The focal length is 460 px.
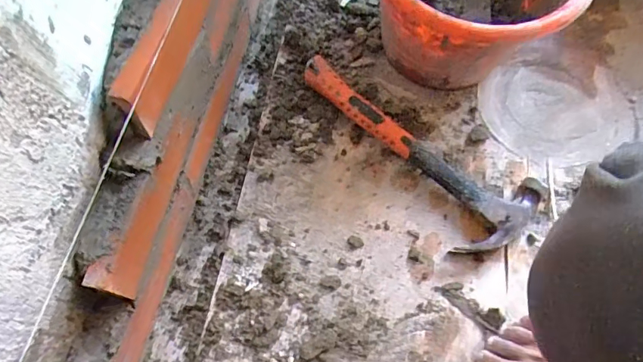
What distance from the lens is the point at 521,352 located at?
44.8 centimetres

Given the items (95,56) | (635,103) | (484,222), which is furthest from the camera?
(635,103)

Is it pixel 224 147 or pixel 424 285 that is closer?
pixel 424 285

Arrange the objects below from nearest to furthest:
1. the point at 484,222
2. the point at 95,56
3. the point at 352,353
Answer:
the point at 95,56 < the point at 352,353 < the point at 484,222

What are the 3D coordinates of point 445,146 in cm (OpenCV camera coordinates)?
(14.8, -4.1, 54.9)

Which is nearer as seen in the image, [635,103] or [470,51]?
[470,51]

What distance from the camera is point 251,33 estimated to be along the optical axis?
606 mm

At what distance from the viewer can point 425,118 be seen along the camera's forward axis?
568mm

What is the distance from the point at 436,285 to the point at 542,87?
0.987ft

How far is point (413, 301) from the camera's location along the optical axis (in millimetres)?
483

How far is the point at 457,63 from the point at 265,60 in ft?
0.789

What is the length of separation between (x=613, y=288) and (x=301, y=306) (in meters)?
0.311

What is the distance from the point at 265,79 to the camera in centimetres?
58.0

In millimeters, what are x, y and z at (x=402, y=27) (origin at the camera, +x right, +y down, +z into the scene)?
(86, -162, 483)

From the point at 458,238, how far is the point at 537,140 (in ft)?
0.546

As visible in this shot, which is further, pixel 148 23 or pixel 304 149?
pixel 304 149

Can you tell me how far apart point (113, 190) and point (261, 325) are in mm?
198

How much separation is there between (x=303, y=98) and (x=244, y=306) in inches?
10.05

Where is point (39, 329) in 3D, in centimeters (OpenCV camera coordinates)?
(-20.1, 10.6, 32.8)

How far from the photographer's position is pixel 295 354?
0.455 m

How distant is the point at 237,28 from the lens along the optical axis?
1.775 ft

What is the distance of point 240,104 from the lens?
1.890 feet

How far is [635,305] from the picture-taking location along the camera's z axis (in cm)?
22.4
